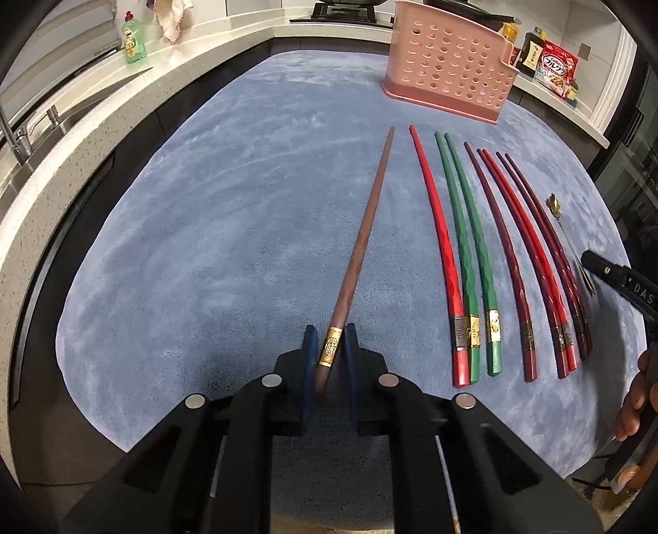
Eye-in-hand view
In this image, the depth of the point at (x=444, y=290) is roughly 13.9cm.
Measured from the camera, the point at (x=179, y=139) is 20.7cm away.
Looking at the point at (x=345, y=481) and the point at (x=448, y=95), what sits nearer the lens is the point at (x=345, y=481).
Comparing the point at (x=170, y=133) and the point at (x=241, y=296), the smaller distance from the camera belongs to the point at (x=241, y=296).
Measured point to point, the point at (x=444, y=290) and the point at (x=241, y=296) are 11.6cm apart.
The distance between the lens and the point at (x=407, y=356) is 11.9cm.
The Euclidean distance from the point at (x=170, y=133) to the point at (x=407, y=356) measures 41.2cm.
